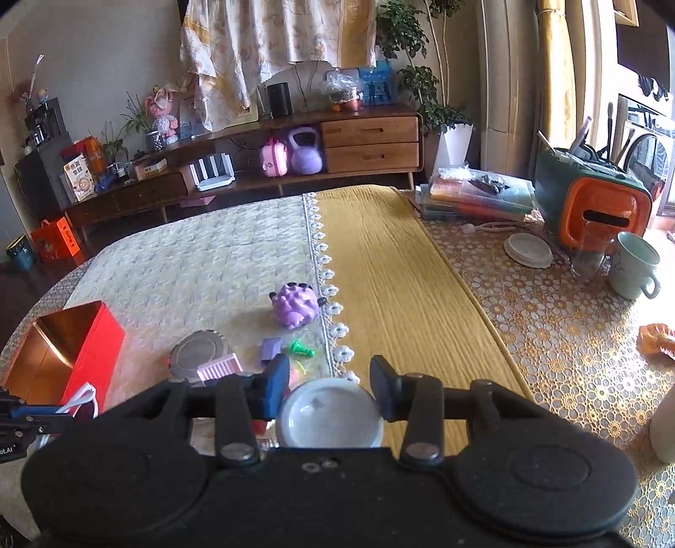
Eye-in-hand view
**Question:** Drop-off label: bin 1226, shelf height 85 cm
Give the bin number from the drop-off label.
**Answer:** Bin 1226

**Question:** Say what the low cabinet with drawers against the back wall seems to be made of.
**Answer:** Wood

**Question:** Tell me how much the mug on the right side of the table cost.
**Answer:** I can't tell the mug's price from a photo.

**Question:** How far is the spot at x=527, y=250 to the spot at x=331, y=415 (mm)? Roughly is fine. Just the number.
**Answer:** 453

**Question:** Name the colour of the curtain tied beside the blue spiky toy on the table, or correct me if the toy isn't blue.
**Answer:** The spiky toy is purple, not blue.

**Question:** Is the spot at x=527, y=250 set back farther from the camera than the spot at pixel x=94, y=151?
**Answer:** no

